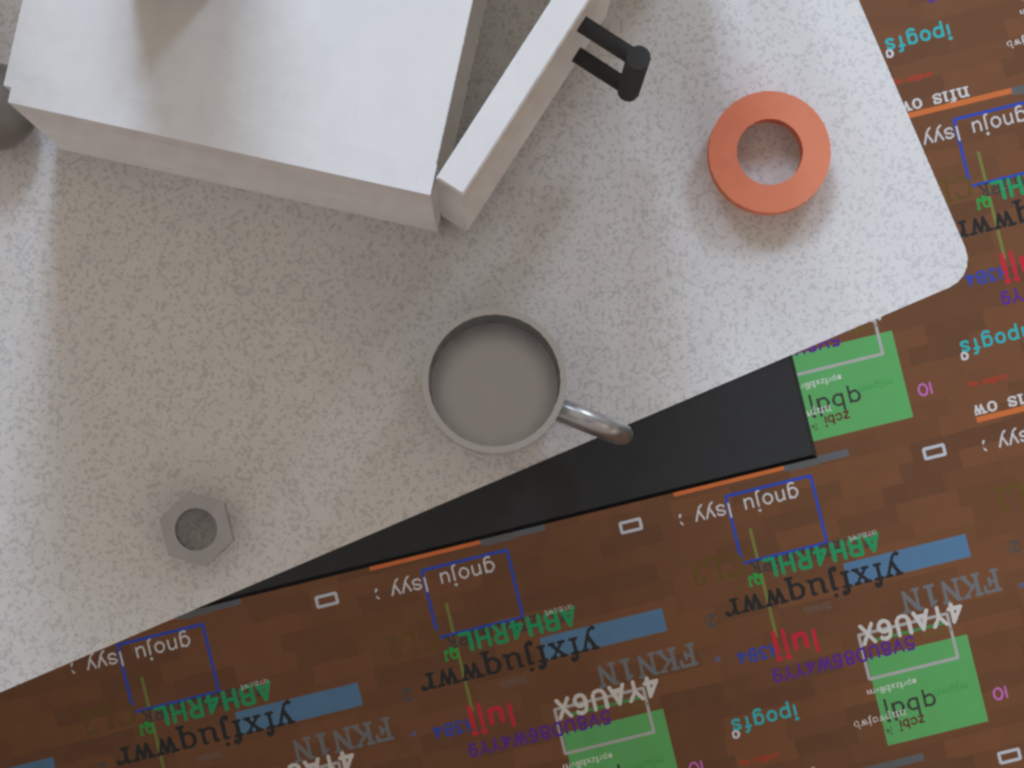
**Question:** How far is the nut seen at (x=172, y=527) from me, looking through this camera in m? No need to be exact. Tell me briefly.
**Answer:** 2.1 meters or so.

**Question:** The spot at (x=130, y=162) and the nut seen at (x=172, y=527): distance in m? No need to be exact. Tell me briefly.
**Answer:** They're about 0.2 meters apart.

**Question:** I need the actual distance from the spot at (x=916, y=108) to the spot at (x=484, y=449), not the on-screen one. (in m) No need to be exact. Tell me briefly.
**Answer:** It comes to 0.9 meters.

